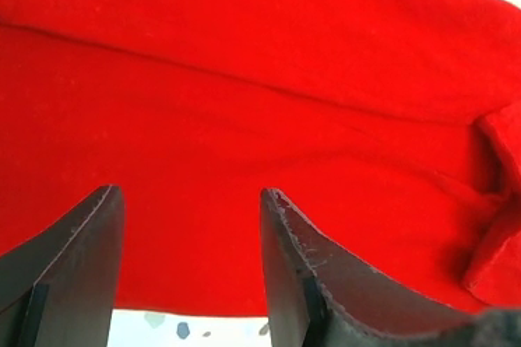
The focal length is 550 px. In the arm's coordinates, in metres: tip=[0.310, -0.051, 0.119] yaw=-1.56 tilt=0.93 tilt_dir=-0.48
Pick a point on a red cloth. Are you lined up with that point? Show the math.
Red cloth: pixel (185, 32)
Going straight down, the gripper lands at: (67, 151)
Gap right in the picture ≈ 0.058 m
Gap up in the picture ≈ 0.054 m
Picture right, in the arm's axes = (cos(yaw), sin(yaw)) = (cos(-1.56), sin(-1.56)) = (0.011, -1.000)
Picture up, in the arm's axes = (-sin(yaw), cos(yaw)) = (1.000, 0.011)
Move = gap right × picture right + gap up × picture up = 0.058 × (0.011, -1.000) + 0.054 × (1.000, 0.011) = (0.055, -0.057) m
Goal = tip + move = (0.310, -0.051) + (0.055, -0.057) = (0.365, -0.108) m
Distance to move = √(0.055² + (-0.057)²) = 0.079 m
Lined up (within 0.02 m)? 0.079 ≥ 0.02, so no
